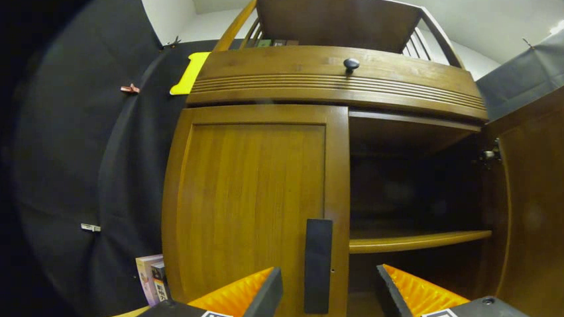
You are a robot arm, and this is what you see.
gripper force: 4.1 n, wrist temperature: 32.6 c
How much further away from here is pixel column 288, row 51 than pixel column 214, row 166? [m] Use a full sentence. From the viewpoint, pixel column 288, row 51 is farther than pixel column 214, row 166 by approximately 0.057 m.
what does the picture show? a wide-angle view of a brown wooden cabinet with a drawer, one closed door and an open side with a shelf inside, with orange and black gripper fingers at the bottom.
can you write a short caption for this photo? a gripper with orange fingers faces a wooden cabinet with one door open.
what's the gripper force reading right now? 4.1 n
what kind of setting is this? it's an indoor spot with dark fabric hung up around a piece of wooden furniture.
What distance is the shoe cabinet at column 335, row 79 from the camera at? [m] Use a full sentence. By my estimate, the shoe cabinet at column 335, row 79 is 0.313 m from the camera.
